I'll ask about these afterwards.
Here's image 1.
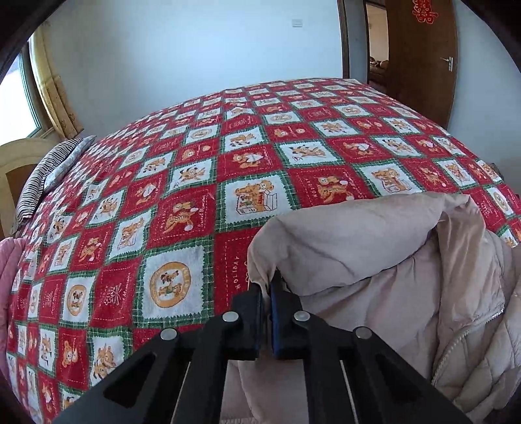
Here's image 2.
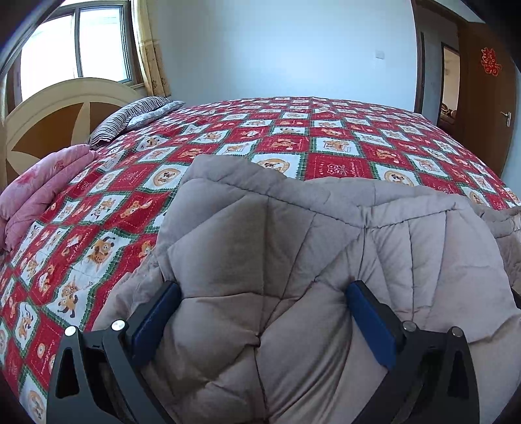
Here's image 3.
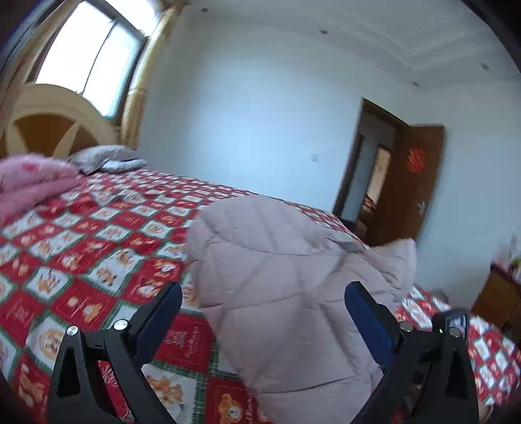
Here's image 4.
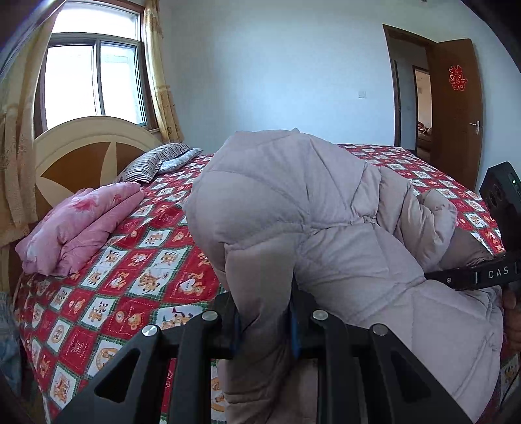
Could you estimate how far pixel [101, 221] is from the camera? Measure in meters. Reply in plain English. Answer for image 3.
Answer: Close to 0.436 m.
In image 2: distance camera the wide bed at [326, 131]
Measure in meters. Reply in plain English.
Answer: Looks like 0.401 m.
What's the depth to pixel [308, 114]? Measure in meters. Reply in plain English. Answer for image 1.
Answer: It's roughly 0.420 m from the lens.
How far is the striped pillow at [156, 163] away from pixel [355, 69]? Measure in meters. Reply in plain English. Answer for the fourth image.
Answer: Best guess: 2.163 m.
